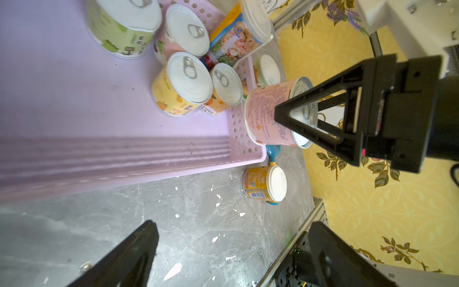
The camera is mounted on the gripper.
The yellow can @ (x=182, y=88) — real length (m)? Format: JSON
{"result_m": 0.093}
